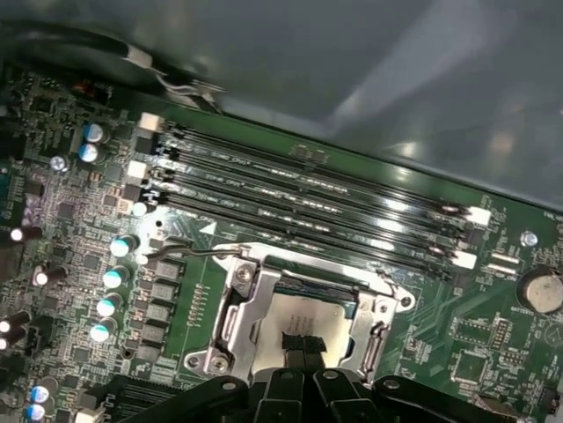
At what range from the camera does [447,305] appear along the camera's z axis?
0.18 meters

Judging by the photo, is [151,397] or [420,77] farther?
[151,397]

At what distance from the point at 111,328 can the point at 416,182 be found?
16.2cm

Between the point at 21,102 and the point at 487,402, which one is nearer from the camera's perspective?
the point at 21,102

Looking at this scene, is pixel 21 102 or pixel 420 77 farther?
pixel 21 102

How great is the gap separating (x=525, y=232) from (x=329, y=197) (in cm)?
10.2

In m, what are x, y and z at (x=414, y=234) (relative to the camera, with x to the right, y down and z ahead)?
(0.065, 0.009, 0.169)

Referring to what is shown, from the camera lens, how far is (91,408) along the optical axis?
0.15 m

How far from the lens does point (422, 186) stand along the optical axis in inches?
6.61

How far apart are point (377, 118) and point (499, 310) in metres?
0.14

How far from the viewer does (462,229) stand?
0.528 ft

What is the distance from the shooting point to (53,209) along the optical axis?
16.2 cm

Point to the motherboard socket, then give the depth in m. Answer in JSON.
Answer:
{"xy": [238, 307], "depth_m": 0.163}

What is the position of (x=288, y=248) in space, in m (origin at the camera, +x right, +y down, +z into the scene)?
(0.004, 0.015, 0.168)

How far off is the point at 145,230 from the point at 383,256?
4.52 inches

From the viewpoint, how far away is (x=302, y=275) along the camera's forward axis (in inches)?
6.54

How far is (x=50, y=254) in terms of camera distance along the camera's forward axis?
0.16 m

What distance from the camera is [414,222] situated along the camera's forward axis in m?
0.17
